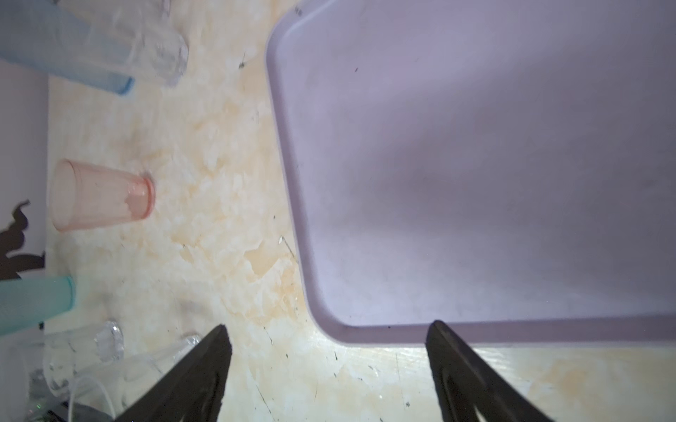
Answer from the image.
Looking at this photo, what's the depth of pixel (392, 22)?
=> Pixel (392, 22) sits about 7 in away.
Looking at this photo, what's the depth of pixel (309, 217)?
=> Pixel (309, 217) sits about 8 in away.
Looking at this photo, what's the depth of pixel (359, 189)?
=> Pixel (359, 189) sits about 7 in away.
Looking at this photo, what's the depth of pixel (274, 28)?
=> Pixel (274, 28) sits about 9 in away.
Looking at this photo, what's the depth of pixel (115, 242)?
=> Pixel (115, 242) sits about 14 in away.
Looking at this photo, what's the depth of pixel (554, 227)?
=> Pixel (554, 227) sits about 5 in away.
